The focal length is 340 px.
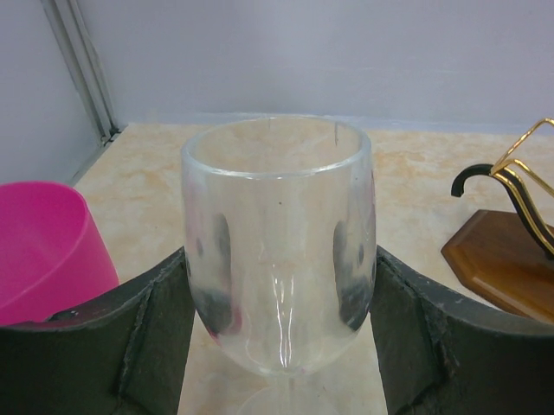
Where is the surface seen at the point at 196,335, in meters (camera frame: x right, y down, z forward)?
(-0.070, 0.106, 0.280)

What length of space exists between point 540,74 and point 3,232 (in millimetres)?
671

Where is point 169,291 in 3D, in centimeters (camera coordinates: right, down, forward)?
(-3.6, 2.7, 10.7)

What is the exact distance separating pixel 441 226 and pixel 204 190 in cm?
35.2

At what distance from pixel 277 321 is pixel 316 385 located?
17.9 cm

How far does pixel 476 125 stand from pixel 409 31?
19.8 centimetres

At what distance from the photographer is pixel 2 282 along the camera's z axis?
170 mm

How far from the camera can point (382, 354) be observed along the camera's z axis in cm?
12.2

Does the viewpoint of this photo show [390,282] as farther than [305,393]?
No

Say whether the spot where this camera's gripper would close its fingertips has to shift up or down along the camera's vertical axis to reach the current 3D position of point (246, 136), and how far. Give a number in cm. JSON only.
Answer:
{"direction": "up", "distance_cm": 4.7}

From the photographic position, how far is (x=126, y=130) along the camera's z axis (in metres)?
0.559

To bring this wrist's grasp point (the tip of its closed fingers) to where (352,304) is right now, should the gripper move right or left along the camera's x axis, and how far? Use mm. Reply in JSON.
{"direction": "right", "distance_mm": 22}

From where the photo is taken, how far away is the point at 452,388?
71 mm

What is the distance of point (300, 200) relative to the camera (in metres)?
0.089

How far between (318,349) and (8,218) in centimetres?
16.4

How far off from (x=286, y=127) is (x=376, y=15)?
44.5cm

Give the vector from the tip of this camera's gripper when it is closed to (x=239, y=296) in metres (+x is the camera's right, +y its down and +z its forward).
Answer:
(-0.013, 0.007, -0.049)

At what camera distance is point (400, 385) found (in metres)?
0.102

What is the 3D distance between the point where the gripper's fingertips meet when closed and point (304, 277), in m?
0.052

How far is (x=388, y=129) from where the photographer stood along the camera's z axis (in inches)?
21.89

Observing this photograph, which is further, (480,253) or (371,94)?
(371,94)

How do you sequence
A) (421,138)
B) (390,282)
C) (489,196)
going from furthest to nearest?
(421,138) > (489,196) > (390,282)

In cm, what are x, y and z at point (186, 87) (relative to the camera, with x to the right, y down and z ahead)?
(-15.9, -20.2, 56.4)

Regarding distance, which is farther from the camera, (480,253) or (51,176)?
(51,176)

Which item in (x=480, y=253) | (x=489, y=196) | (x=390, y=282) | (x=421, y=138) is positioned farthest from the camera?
(x=421, y=138)

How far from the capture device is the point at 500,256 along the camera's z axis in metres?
0.326

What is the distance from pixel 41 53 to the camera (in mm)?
457
